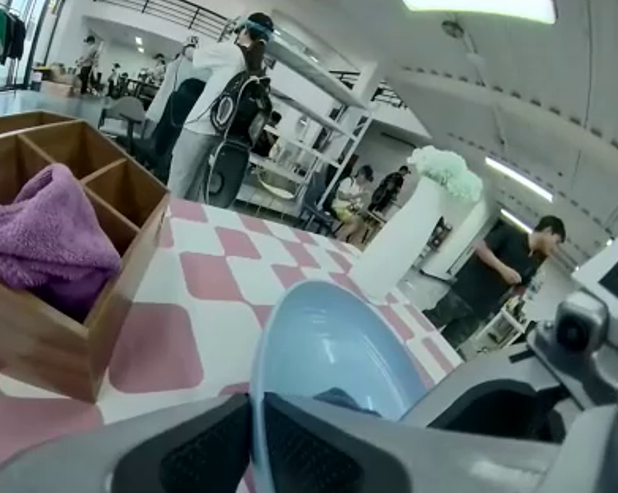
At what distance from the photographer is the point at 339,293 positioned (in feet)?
0.680

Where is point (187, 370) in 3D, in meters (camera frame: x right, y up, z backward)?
(-0.086, -0.091, -0.144)

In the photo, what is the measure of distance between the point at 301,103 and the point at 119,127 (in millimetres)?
1917

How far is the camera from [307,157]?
3583 millimetres

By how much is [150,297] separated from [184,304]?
32 millimetres

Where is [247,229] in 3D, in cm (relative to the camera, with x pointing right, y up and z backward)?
(-10.9, 3.1, -41.8)

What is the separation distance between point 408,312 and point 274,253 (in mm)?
332

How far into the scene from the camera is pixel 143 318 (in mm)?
157

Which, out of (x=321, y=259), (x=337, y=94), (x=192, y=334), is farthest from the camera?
(x=337, y=94)

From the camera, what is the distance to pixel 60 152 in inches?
5.20

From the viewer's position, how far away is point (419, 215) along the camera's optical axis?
43.5 cm

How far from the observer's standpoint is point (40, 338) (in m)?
0.056

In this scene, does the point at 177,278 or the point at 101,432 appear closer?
the point at 101,432

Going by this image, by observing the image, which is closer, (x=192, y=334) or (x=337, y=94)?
(x=192, y=334)

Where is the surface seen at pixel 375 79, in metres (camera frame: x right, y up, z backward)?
(1.057, 2.459, -3.291)

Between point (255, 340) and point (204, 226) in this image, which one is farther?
point (204, 226)

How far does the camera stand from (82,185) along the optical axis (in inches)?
4.47

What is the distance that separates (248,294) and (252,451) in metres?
0.190

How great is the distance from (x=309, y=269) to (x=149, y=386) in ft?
1.055

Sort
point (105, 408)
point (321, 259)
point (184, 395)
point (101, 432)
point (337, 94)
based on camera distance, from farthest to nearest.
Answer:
1. point (337, 94)
2. point (321, 259)
3. point (184, 395)
4. point (105, 408)
5. point (101, 432)

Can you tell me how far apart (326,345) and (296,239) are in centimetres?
33.7

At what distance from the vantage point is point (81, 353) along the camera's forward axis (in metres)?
0.066

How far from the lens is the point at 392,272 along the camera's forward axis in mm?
463
